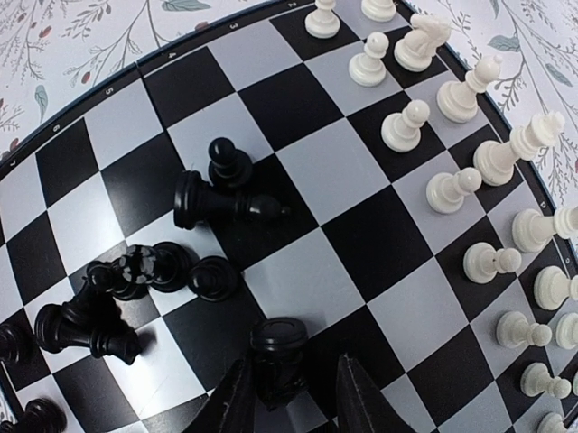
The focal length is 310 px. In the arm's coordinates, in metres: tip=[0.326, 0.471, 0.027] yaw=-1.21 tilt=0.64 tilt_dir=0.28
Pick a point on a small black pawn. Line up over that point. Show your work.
Small black pawn: at (229, 166)
Spot straight below the gripper: (294, 371)
Gap right in the picture ≈ -0.019 m
Gap up in the picture ≈ 0.067 m
Picture right, in the arm's axes = (cos(yaw), sin(yaw)) = (cos(-1.21), sin(-1.21)) = (0.353, -0.936)
Picture up, in the arm's axes = (-sin(yaw), cos(yaw)) = (0.936, 0.353)
Move = gap right × picture right + gap up × picture up = -0.019 × (0.353, -0.936) + 0.067 × (0.936, 0.353) = (0.056, 0.041) m
New position = tip + move = (0.326, 0.471) + (0.056, 0.041) = (0.382, 0.512) m
Distance to move = √(0.056² + 0.041²) = 0.069 m
Already lined up (within 0.02 m)? 0.069 ≥ 0.02, so no
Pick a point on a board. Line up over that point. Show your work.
Board: at (362, 263)
Spot straight below the gripper: (294, 371)
Gap right in the picture ≈ 0.025 m
Gap up in the picture ≈ 0.036 m
Picture right, in the arm's axes = (cos(yaw), sin(yaw)) = (cos(-1.21), sin(-1.21)) = (0.353, -0.936)
Picture up, in the arm's axes = (-sin(yaw), cos(yaw)) = (0.936, 0.353)
Move = gap right × picture right + gap up × picture up = 0.025 × (0.353, -0.936) + 0.036 × (0.936, 0.353) = (0.043, -0.011) m
New position = tip + move = (0.326, 0.471) + (0.043, -0.011) = (0.369, 0.460) m
Distance to move = √(0.043² + (-0.011)²) = 0.044 m
Already lined up (within 0.02 m)? 0.044 ≥ 0.02, so no
